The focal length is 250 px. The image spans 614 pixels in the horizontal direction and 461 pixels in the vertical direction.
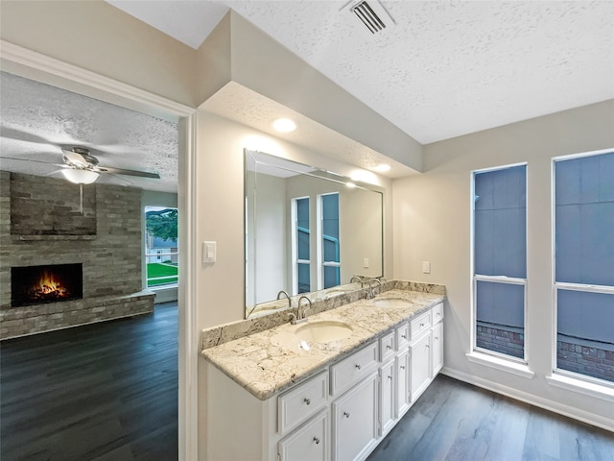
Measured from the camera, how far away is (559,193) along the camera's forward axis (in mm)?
2291

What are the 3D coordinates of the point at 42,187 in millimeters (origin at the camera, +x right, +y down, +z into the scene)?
(-4552, -735, 4344)

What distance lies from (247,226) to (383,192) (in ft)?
6.52

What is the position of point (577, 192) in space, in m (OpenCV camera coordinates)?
(2.38, -0.33, 2.22)

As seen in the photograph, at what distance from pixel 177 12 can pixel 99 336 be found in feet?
15.0

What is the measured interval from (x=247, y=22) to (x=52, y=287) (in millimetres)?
5731

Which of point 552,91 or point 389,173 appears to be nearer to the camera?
point 552,91

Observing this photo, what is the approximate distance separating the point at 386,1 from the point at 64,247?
233 inches

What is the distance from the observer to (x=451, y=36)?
4.54 ft

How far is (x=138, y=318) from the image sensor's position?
15.8ft

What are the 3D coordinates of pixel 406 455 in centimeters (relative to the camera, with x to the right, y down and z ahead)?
(69, 155, 174)

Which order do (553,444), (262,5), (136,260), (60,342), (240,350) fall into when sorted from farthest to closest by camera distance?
(136,260)
(60,342)
(553,444)
(240,350)
(262,5)

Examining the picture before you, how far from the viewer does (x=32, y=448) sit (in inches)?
70.1

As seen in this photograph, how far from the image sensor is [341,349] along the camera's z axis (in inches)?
56.5

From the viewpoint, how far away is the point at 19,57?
0.97m

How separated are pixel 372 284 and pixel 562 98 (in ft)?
7.39

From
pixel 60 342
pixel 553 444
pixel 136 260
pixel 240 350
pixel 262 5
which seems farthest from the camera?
pixel 136 260

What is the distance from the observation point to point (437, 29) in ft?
4.37

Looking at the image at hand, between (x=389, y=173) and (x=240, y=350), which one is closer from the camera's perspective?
(x=240, y=350)

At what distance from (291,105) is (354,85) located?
0.63m

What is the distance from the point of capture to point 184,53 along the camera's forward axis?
1429 millimetres

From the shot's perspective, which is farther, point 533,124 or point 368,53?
point 533,124

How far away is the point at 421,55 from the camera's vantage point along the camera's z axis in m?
1.52
